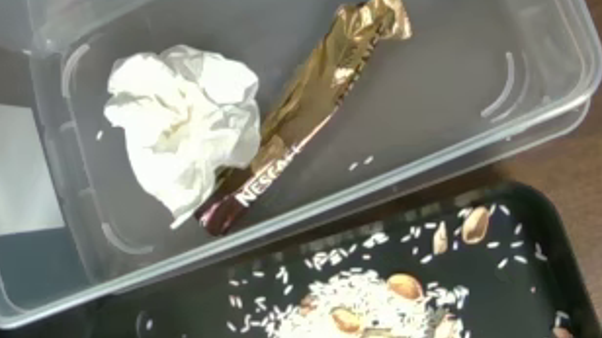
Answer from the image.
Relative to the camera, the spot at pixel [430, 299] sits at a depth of 0.36 meters.
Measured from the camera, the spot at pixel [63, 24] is 0.41 meters away.
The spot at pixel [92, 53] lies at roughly 0.42 meters from the camera.
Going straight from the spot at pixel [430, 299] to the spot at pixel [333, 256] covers 0.06 meters.
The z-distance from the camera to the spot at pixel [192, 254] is 0.30 meters.
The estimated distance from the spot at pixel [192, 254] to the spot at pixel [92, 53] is 0.20 meters.
